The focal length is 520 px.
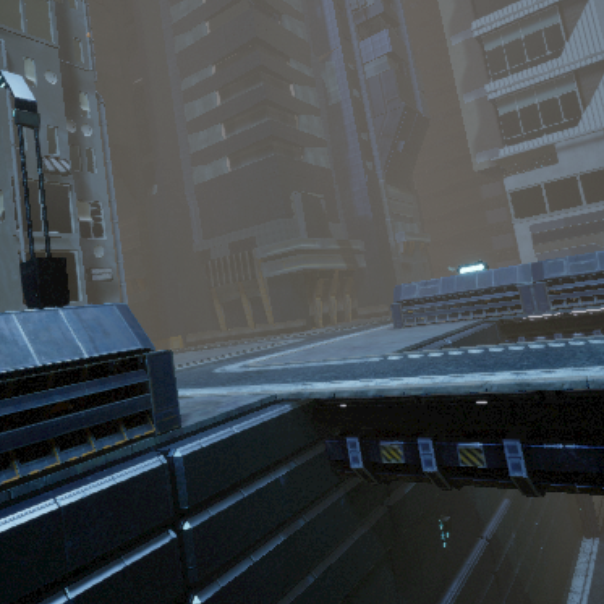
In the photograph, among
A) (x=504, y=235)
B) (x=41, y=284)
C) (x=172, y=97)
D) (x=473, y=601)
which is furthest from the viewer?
(x=504, y=235)

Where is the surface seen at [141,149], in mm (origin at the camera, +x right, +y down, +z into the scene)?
(-13692, -12979, 41872)

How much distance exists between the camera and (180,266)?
41069mm

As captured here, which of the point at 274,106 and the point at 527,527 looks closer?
the point at 527,527

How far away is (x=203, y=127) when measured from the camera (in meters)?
41.9

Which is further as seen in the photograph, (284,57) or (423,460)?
(284,57)

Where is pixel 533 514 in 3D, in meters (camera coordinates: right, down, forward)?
(8.83, 8.08, 21.94)

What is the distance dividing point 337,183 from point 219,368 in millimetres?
31443

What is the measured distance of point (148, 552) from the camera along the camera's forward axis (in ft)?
21.6

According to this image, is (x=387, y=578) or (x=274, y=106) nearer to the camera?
(x=387, y=578)

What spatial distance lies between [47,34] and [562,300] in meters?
25.0

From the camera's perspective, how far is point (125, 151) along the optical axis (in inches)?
1624

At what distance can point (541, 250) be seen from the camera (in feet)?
147

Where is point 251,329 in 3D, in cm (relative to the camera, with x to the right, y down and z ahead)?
(-403, 197, 4009)

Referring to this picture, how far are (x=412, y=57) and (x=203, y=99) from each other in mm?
20835

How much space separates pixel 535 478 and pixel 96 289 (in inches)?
822

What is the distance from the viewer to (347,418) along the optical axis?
962cm

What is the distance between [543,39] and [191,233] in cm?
3392

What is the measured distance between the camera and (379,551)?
1140cm

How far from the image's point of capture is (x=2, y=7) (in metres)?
20.2

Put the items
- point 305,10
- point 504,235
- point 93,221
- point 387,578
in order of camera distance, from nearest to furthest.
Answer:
point 387,578, point 93,221, point 305,10, point 504,235

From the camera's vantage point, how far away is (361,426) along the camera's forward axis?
9.74 meters

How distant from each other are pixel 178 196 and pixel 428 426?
3679 cm
